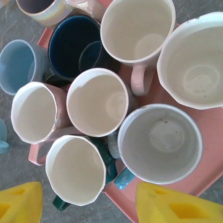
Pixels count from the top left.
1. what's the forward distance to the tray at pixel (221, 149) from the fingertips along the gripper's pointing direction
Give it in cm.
14.5
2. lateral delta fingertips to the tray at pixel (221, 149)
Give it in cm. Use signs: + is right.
17.7
